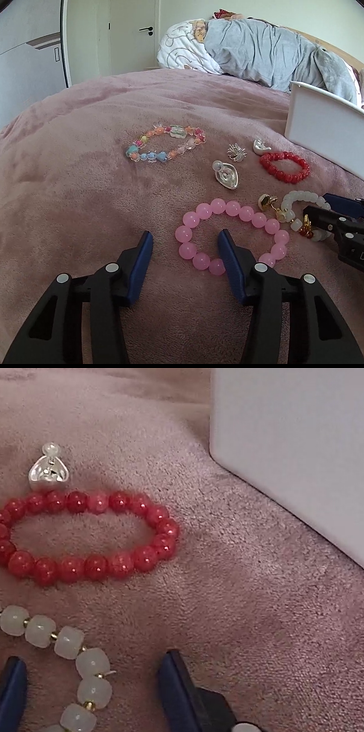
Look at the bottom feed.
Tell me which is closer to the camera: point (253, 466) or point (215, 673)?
point (215, 673)

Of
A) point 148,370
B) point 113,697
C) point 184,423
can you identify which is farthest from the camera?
point 148,370

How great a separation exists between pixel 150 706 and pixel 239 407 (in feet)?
0.45

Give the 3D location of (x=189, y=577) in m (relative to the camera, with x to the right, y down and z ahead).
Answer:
(0.003, 0.010, 0.132)

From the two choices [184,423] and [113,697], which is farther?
[184,423]

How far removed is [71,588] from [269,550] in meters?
0.08

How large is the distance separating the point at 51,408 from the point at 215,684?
20.1cm

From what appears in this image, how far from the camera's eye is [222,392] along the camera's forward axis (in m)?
0.17

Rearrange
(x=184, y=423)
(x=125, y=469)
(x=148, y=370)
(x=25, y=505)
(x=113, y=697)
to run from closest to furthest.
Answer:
(x=113, y=697) < (x=25, y=505) < (x=125, y=469) < (x=184, y=423) < (x=148, y=370)

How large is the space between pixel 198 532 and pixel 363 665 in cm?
8.3

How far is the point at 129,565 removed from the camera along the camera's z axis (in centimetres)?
13.1

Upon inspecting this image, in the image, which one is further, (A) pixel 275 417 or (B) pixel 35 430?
(B) pixel 35 430

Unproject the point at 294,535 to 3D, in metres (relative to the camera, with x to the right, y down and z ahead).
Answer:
(0.050, -0.007, 0.159)

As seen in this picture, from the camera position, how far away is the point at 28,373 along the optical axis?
10.42 inches

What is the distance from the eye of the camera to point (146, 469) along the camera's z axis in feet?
0.59

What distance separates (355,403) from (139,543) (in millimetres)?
100

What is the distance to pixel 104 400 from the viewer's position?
0.794 ft

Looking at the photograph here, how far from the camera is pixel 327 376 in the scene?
0.392 feet

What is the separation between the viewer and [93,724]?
8.8cm

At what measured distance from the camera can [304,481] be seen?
157 mm

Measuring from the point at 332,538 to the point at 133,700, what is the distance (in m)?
0.11

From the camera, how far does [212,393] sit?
0.18m

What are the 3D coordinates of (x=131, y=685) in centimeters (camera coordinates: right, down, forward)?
(-1.3, 3.8, 9.8)
